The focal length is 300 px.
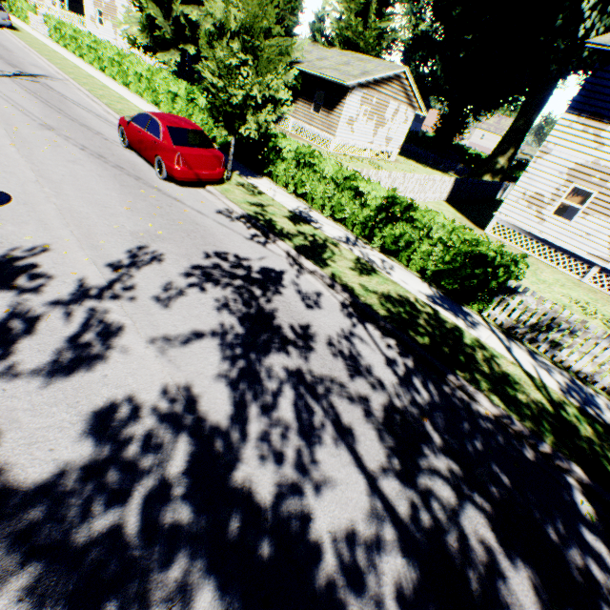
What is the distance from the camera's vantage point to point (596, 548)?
4.16 metres

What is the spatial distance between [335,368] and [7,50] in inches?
1165

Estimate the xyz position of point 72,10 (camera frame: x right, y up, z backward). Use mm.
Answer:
(-49556, 62785, -65125)

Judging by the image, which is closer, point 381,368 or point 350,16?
point 381,368

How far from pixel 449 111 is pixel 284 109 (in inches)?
1470

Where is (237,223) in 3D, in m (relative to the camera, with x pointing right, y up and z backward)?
(-1.98, 2.41, -9.01)

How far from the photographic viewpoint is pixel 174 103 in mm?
16609

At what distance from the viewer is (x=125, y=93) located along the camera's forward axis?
18.6m

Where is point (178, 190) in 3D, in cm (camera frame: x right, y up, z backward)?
(-401, 365, -969)

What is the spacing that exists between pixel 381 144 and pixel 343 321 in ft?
87.1

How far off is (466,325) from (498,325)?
47.9 inches

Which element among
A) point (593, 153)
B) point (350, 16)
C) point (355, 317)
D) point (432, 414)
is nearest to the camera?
point (432, 414)

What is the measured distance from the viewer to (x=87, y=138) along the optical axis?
431 inches

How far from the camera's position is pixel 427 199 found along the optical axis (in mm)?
19078

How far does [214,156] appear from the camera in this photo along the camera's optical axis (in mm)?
9789

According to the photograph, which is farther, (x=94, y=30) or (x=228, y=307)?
(x=94, y=30)

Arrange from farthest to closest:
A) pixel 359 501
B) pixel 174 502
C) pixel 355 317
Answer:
pixel 355 317
pixel 359 501
pixel 174 502

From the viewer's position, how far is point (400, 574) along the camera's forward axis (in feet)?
10.7

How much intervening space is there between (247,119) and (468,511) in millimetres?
11022

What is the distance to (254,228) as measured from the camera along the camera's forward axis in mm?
9094

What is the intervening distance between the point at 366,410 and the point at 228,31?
1083cm

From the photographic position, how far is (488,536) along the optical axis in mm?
3861

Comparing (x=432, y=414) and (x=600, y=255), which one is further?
(x=600, y=255)
